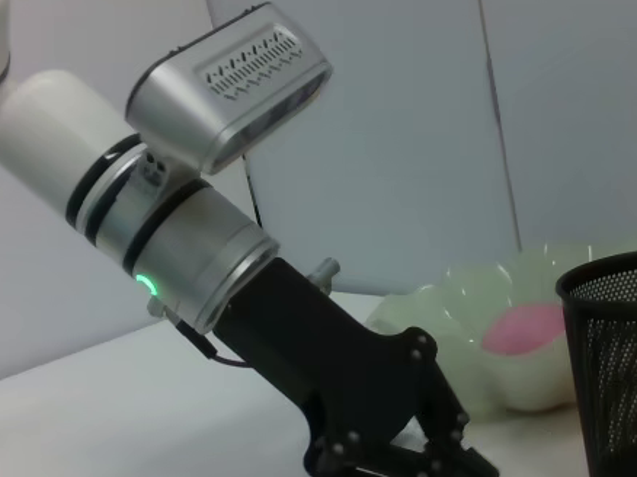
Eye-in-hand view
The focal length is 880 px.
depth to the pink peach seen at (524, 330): 49.5 cm.
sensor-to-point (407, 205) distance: 79.1 cm.
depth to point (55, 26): 87.1 cm.
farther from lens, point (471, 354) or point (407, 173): Point (407, 173).
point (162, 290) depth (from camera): 38.1 cm.
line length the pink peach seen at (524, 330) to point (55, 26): 58.7 cm.
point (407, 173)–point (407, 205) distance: 3.0 cm.
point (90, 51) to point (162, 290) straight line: 57.3 cm.
